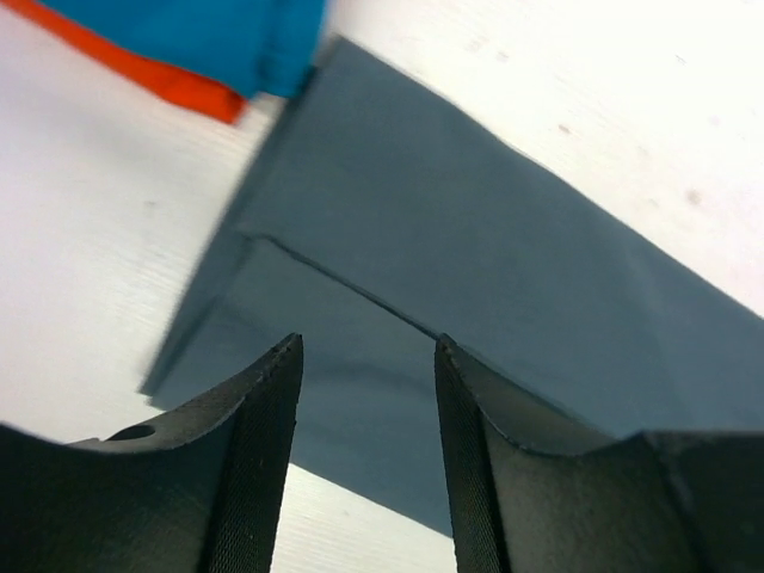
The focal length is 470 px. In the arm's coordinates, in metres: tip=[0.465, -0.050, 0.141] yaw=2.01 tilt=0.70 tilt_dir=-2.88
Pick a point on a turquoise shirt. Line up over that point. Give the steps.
Turquoise shirt: at (203, 30)
Spot straight below the gripper: (341, 299)
Error right in the picture ≈ -0.058 m
Error up in the picture ≈ 0.122 m
Picture right, in the arm's axes = (cos(yaw), sin(yaw)) = (cos(2.01), sin(2.01)) = (-0.425, 0.905)
Picture up, in the arm's axes = (-sin(yaw), cos(yaw)) = (-0.905, -0.425)
Move = error right × picture right + error up × picture up = -0.058 × (-0.425, 0.905) + 0.122 × (-0.905, -0.425) = (-0.086, -0.104) m
New position = tip + move = (0.465, -0.050) + (-0.086, -0.104) = (0.379, -0.154) m
Distance to move = √((-0.086)² + (-0.104)²) = 0.135 m
Lined up already (within 0.02 m)? 0.135 ≥ 0.02, so no
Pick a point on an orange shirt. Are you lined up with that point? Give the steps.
Orange shirt: at (155, 78)
Spot straight below the gripper: (341, 299)
Error right in the picture ≈ -0.089 m
Error up in the picture ≈ 0.112 m
Picture right, in the arm's axes = (cos(yaw), sin(yaw)) = (cos(2.01), sin(2.01)) = (-0.425, 0.905)
Picture up, in the arm's axes = (-sin(yaw), cos(yaw)) = (-0.905, -0.425)
Move = error right × picture right + error up × picture up = -0.089 × (-0.425, 0.905) + 0.112 × (-0.905, -0.425) = (-0.064, -0.128) m
New position = tip + move = (0.465, -0.050) + (-0.064, -0.128) = (0.401, -0.178) m
Distance to move = √((-0.064)² + (-0.128)²) = 0.143 m
Lined up (within 0.02 m)? 0.143 ≥ 0.02, so no
